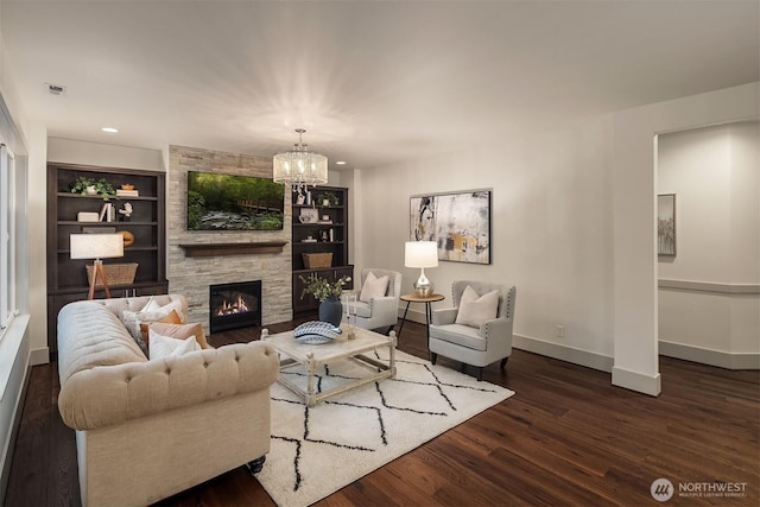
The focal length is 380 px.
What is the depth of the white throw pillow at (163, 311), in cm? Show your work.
Endpoints: (139, 313), (185, 315)
Actual span ≈ 38.3 cm
Apparent span = √((185 − 139)² + (315 − 313)²) = 46 px
Distance = focal length × actual span ÷ apparent span = 380 × 38.3 ÷ 46 = 316.4 cm
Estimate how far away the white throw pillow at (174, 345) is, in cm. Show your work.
Endpoints: (148, 345), (200, 345)
Actual span ≈ 30.5 cm
Apparent span = 200 − 148 = 52 px
Distance = focal length × actual span ÷ apparent span = 380 × 30.5 ÷ 52 = 222.9 cm
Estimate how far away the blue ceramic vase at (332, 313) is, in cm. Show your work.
Endpoints: (334, 296), (334, 326)
Actual span ≈ 30.7 cm
Apparent span = 326 − 296 = 30 px
Distance = focal length × actual span ÷ apparent span = 380 × 30.7 ÷ 30 = 388.9 cm
